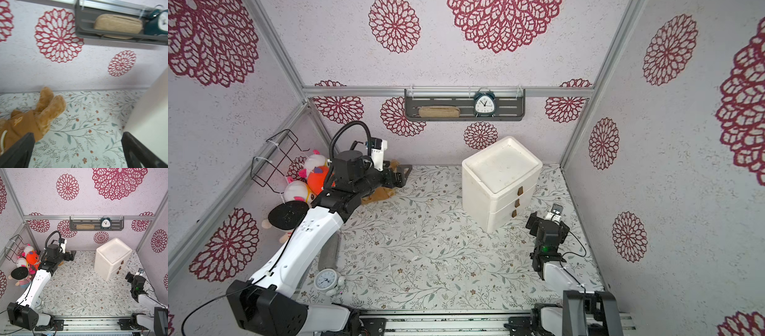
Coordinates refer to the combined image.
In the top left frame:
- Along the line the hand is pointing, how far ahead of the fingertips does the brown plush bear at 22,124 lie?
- 16.1 cm
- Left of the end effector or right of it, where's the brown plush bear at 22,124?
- left
